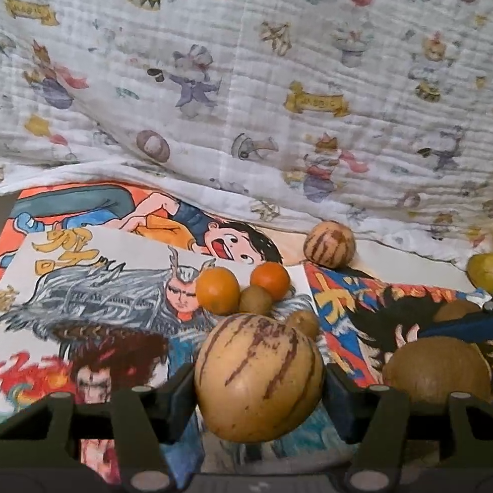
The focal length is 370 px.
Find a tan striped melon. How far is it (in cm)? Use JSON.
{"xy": [259, 378], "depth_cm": 12.8}
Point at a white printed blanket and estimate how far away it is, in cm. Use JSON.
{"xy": [257, 58], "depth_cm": 30.9}
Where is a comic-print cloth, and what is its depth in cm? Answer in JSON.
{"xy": [96, 300], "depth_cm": 24.8}
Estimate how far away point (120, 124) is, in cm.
32.9
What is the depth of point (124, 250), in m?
0.298
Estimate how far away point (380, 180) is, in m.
0.415
